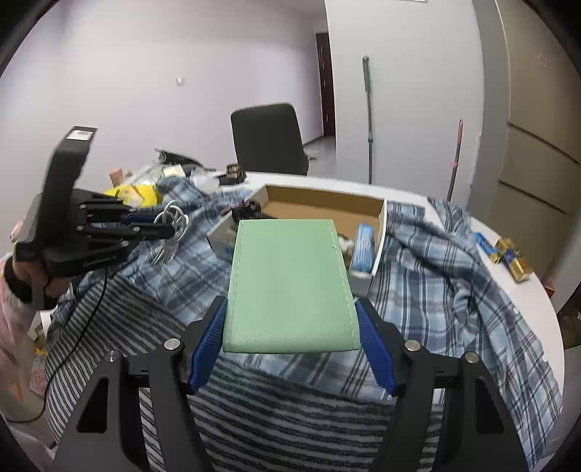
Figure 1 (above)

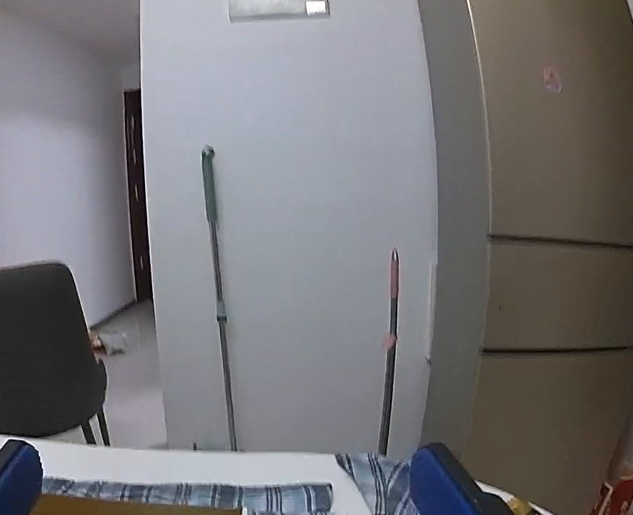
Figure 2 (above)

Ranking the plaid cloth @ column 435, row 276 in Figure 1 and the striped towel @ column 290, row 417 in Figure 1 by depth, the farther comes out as the plaid cloth.
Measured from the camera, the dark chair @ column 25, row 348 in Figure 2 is 0.956 metres away.
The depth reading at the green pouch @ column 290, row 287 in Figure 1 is 0.122 metres.
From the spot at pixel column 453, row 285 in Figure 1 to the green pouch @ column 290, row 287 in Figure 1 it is 0.236 metres.
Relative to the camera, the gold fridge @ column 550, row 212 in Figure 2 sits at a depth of 0.874 metres.
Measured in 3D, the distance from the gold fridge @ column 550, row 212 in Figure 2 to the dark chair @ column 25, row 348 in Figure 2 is 1.343 metres.
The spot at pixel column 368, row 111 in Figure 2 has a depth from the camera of 1.340 metres.
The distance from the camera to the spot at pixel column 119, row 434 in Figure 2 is 1.805 metres.
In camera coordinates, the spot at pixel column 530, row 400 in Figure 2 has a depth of 0.935 metres.
